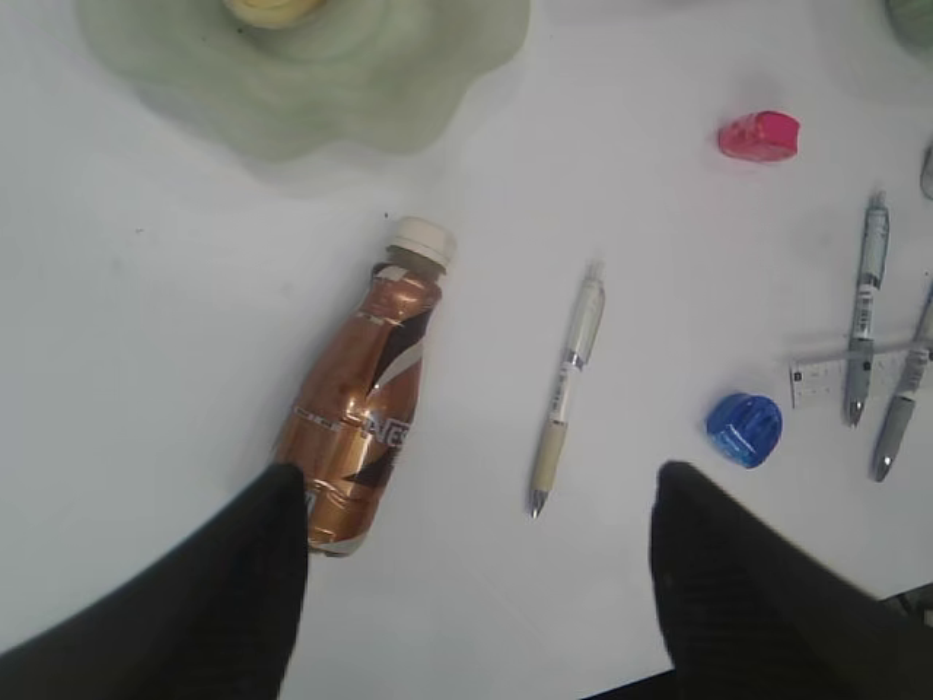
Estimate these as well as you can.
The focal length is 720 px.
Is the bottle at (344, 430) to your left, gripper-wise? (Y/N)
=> Y
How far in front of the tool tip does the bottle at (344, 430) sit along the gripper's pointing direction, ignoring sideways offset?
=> About 18.6 centimeters
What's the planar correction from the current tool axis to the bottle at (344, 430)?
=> Left 5.9 centimeters and down 8.9 centimeters
